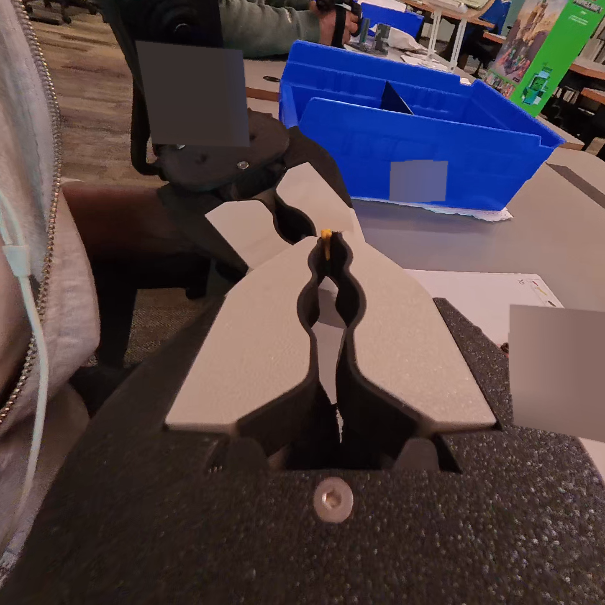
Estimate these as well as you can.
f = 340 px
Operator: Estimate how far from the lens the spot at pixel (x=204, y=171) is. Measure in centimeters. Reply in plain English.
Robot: The camera is separated from the spot at pixel (x=204, y=171) by 17.6 centimeters.
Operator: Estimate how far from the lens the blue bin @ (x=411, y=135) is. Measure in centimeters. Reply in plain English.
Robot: The camera is separated from the blue bin @ (x=411, y=135) by 30.3 centimeters.
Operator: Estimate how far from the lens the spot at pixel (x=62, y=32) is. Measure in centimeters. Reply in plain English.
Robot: The camera is separated from the spot at pixel (x=62, y=32) by 295.8 centimeters.
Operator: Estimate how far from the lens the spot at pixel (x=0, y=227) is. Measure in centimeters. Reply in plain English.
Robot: The camera is separated from the spot at pixel (x=0, y=227) by 15.3 centimeters.
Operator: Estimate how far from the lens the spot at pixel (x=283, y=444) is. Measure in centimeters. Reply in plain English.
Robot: The camera is separated from the spot at pixel (x=283, y=444) by 7.8 centimeters.
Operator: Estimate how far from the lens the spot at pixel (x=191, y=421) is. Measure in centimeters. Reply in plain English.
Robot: The camera is separated from the spot at pixel (x=191, y=421) by 6.9 centimeters.
